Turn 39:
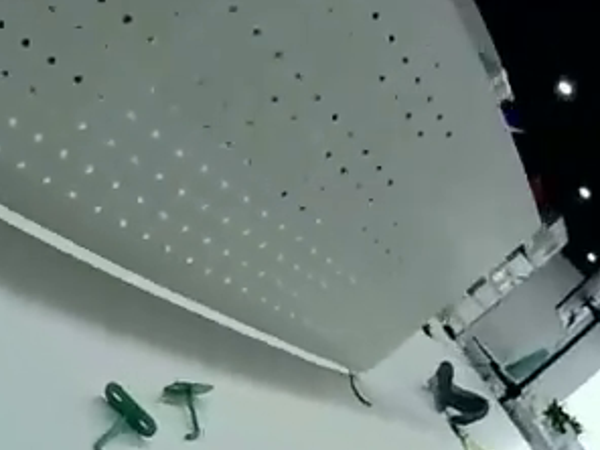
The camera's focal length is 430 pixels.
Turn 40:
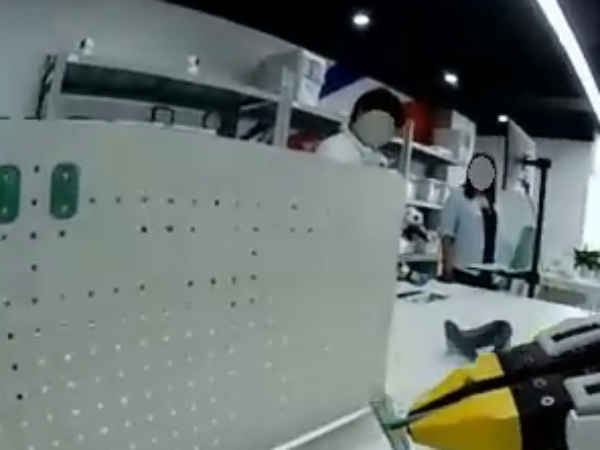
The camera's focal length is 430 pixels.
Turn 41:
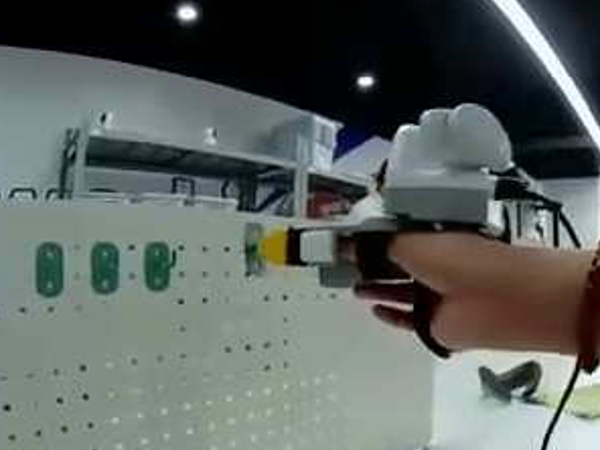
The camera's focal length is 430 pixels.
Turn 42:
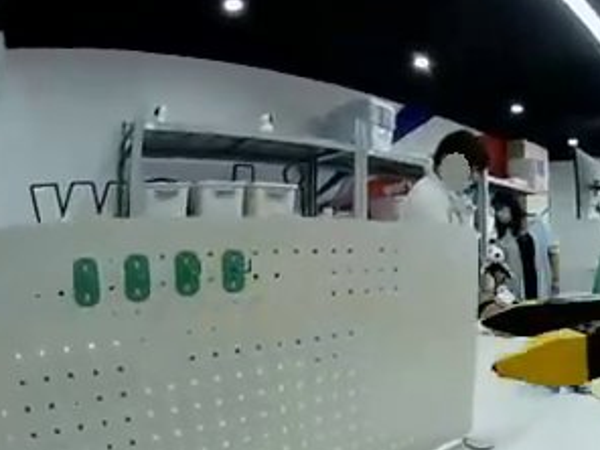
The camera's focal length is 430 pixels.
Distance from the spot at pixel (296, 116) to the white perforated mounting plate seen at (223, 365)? 320.4 cm
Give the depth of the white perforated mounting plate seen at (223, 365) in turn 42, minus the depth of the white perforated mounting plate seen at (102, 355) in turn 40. 9.0 cm
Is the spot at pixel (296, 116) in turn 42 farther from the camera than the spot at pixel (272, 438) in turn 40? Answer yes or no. yes
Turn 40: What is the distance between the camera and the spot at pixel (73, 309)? 32.7 cm
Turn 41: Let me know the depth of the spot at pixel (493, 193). 24.0 cm
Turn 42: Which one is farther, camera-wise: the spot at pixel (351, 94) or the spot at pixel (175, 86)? the spot at pixel (351, 94)
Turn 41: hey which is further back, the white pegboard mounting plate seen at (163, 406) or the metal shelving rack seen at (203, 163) the metal shelving rack
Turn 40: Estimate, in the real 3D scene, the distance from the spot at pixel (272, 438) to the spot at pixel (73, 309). 30.3 cm
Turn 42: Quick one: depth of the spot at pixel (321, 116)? 359.8 cm
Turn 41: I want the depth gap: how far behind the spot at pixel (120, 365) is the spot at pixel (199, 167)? 254.2 cm
